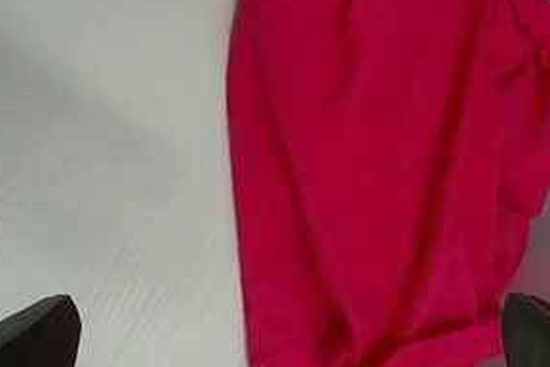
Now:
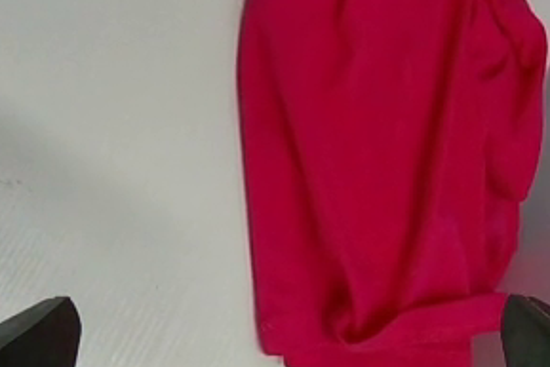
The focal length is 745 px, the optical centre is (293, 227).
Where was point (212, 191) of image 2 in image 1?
[199, 225]
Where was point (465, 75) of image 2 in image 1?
[481, 86]
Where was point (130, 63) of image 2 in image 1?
[104, 91]
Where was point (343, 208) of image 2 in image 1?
[344, 239]
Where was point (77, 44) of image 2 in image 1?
[42, 74]
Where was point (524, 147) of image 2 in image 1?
[541, 160]
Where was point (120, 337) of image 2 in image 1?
out of view
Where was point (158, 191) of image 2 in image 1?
[139, 231]
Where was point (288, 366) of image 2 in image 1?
out of view
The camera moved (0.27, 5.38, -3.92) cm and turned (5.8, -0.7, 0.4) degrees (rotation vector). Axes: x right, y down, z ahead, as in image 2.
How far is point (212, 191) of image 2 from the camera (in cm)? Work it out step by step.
Same point in image 1: (199, 225)
Lens distortion: small
Corrected for the turn = (199, 225) rotated by (-5.8, 0.7, -0.4) degrees = (208, 301)
Shift in y = 301 - 191 = 110 px
Pixels from centre = 301 - 227 = 74 px
Depth = (focal length * move down - pixels from centre * move ahead) / shift = (745 * 5.38 - 74 * (-3.92)) / 110 = (4008.1 - (-290.08)) / 110 = 4298.18 / 110 = 39.1 cm
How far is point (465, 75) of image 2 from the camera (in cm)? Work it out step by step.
Same point in image 1: (481, 86)
Lens distortion: small
Corrected for the turn = (481, 86) rotated by (-5.8, 0.7, -0.4) degrees = (487, 161)
Shift in y = 161 - 75 = 86 px
Pixels from centre = 161 - 227 = -66 px
Depth = (focal length * move down - pixels from centre * move ahead) / shift = (745 * 5.38 - (-66) * (-3.92)) / 86 = (4008.1 - 258.72) / 86 = 3749.38 / 86 = 43.6 cm
